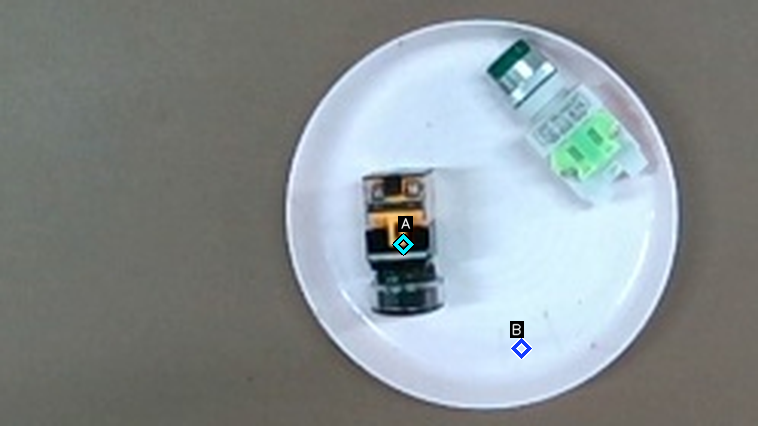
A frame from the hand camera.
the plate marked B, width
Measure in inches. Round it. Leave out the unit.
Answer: 7
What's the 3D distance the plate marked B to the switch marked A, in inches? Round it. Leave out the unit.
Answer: 3
